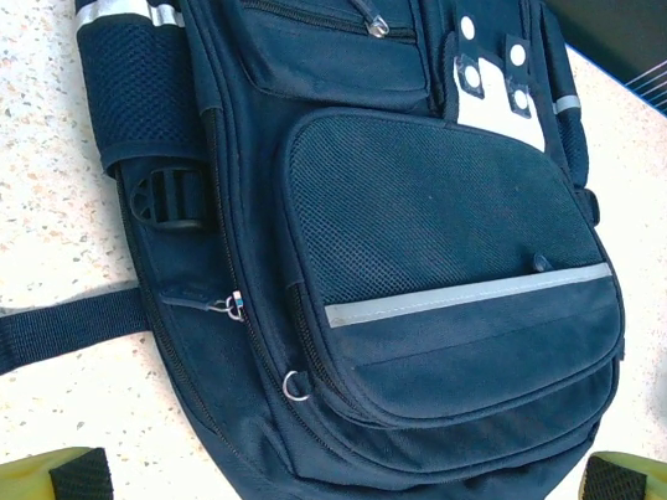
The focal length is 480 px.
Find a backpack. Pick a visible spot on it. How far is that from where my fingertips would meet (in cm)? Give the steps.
Where the fingertips would meet: pixel (341, 474), depth ≈ 9.3 cm
Backpack: pixel (377, 297), depth ≈ 20.9 cm
Ahead = object depth − fingertip depth = 20.9 − 9.3 = 11.6 cm
Right of the fingertips ≈ 1.7 cm
Down from the fingertips ≈ -3.4 cm
Total distance = √(ahead² + right² + down²) = √(11.6² + 1.7² + (-3.4)²) = 12.2 cm
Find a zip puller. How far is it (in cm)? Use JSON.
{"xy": [377, 25], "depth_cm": 26.4}
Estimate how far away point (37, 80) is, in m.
0.249
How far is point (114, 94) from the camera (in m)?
0.228
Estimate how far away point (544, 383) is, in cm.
24.7
